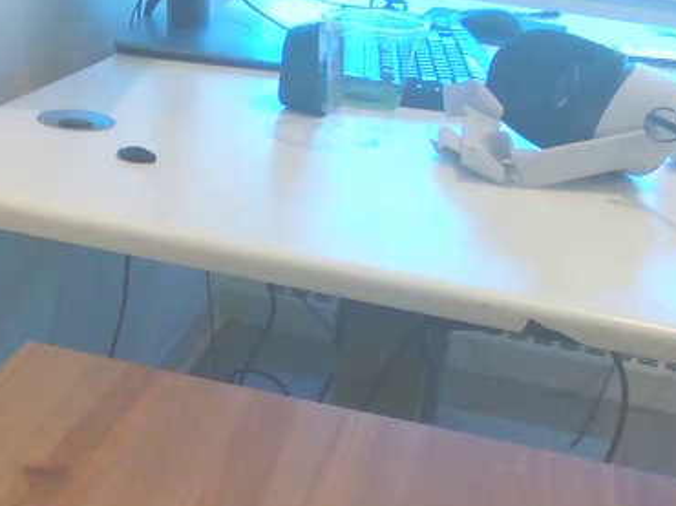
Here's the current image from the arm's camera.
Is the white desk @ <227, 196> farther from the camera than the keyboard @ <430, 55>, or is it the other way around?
The keyboard
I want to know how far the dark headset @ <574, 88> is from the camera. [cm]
103.0 cm
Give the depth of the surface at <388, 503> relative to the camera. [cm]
50.9 cm
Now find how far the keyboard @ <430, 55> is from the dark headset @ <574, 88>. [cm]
42.3 cm
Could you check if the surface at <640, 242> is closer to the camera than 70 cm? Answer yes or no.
No
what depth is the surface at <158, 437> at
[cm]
53.2 cm
